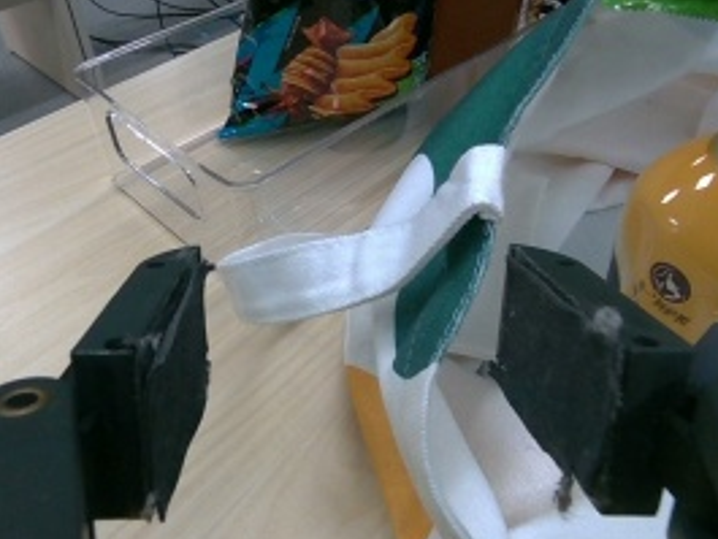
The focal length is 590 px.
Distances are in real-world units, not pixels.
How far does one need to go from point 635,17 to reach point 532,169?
0.316ft

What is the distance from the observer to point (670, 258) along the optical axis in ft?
0.508

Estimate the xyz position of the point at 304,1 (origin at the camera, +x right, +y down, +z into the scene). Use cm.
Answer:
(-3.0, -14.7, 31.4)

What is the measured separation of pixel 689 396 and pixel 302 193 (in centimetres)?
22.0

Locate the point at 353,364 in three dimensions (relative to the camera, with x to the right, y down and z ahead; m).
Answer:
(-0.003, 0.037, 0.235)

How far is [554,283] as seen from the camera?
3.50 inches

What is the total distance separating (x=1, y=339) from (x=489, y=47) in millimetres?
309

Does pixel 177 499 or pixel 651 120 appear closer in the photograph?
pixel 177 499

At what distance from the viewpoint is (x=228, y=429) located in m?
0.249

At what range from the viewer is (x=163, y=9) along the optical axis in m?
1.962

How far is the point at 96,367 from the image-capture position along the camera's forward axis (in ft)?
0.220

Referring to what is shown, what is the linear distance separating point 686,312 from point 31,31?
6.327 feet

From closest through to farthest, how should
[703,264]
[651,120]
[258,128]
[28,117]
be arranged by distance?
1. [703,264]
2. [651,120]
3. [258,128]
4. [28,117]

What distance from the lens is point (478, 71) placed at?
331 mm

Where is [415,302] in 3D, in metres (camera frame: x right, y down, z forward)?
(0.016, 0.009, 0.169)

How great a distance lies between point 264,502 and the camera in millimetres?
228

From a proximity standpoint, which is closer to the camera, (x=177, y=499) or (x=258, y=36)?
(x=177, y=499)

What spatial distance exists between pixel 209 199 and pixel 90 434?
0.197m

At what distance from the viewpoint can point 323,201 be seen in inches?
12.07

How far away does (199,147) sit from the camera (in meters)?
0.386

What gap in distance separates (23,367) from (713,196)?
0.277 metres

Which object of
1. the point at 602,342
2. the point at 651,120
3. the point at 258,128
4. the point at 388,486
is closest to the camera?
the point at 602,342

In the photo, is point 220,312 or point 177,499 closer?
point 177,499
